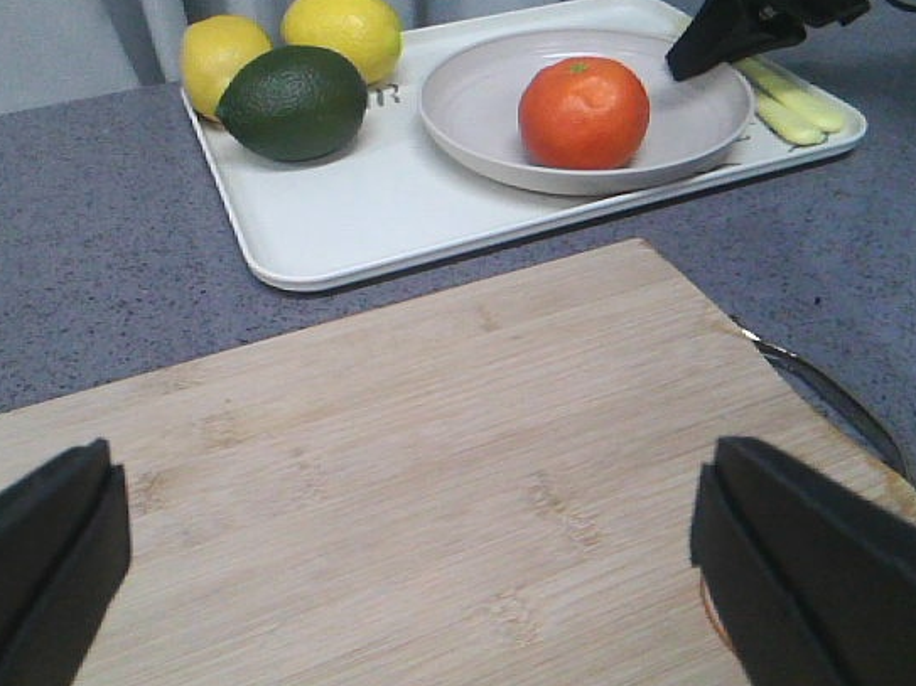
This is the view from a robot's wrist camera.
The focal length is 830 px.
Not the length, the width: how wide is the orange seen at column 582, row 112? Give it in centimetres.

6.8 centimetres.

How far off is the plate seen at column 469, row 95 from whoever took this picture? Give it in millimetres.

557 millimetres.

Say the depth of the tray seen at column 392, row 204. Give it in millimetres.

464 millimetres.

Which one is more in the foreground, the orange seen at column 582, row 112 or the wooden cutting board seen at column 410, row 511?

The wooden cutting board.

